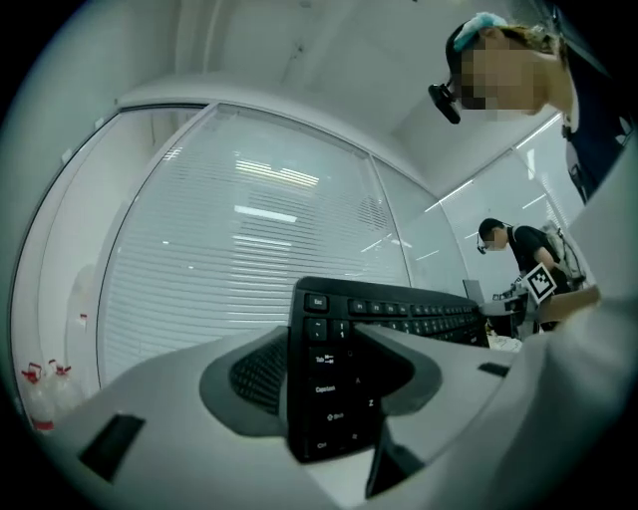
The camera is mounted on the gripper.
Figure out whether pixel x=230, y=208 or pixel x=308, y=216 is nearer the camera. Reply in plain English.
Pixel x=230, y=208, I think.
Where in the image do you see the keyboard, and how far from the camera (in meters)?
x=329, y=374, 0.086 metres
